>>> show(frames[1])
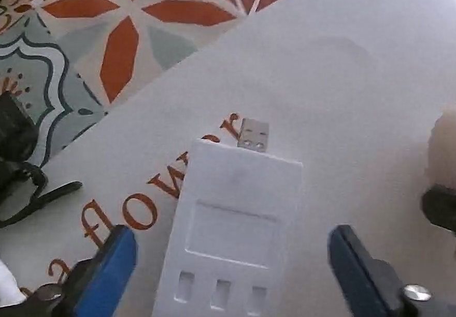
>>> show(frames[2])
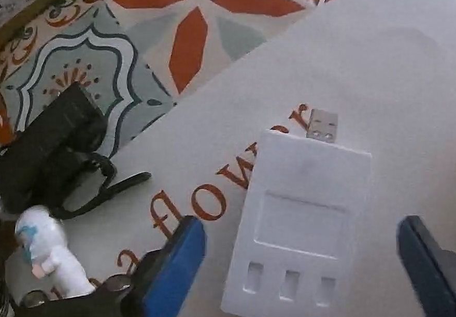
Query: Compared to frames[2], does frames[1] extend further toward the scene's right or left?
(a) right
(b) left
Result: a
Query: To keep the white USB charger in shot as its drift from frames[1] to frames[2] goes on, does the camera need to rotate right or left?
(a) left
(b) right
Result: b
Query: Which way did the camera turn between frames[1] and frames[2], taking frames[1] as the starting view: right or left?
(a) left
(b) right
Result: a
